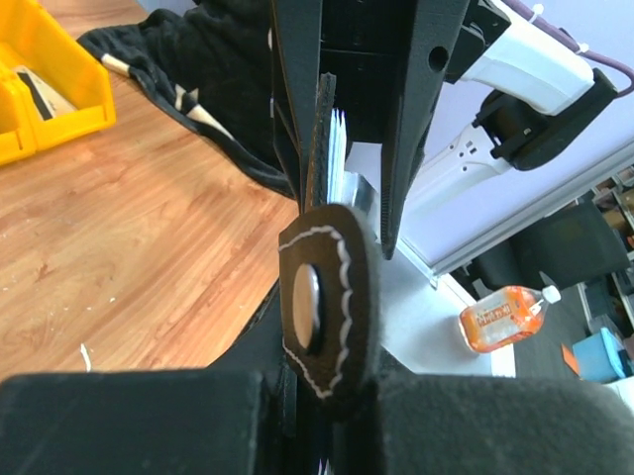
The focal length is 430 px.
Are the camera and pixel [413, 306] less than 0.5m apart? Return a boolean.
False
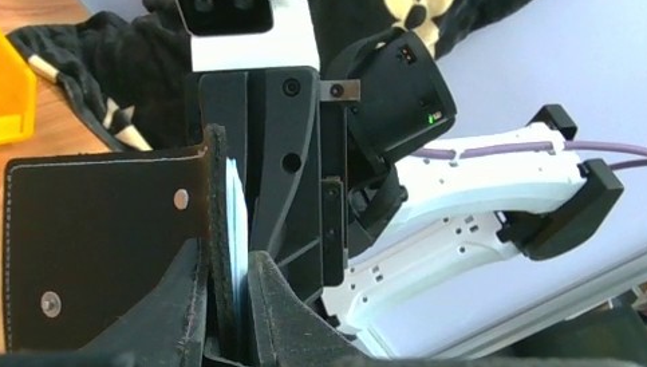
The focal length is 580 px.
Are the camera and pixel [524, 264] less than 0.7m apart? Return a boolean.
False
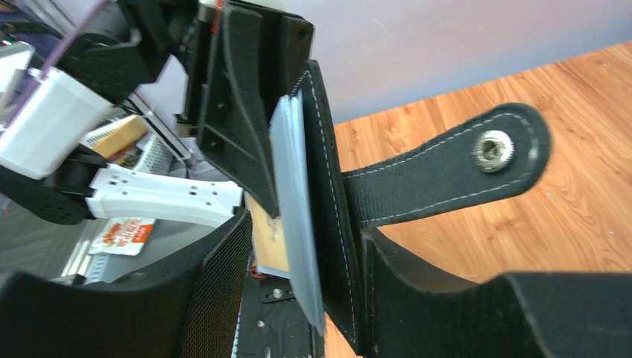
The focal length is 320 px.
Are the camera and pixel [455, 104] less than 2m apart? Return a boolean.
True
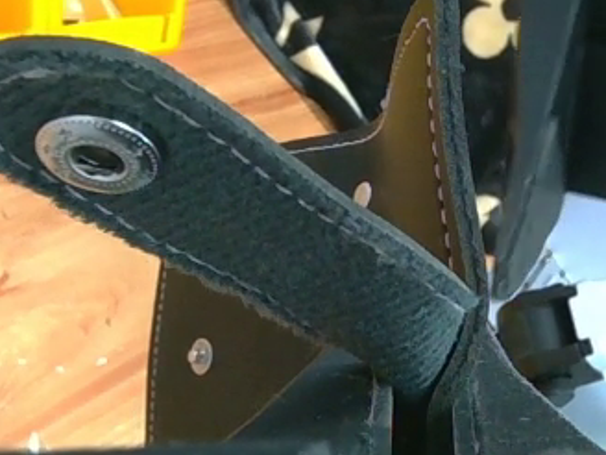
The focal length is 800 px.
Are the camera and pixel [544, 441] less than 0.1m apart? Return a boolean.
True
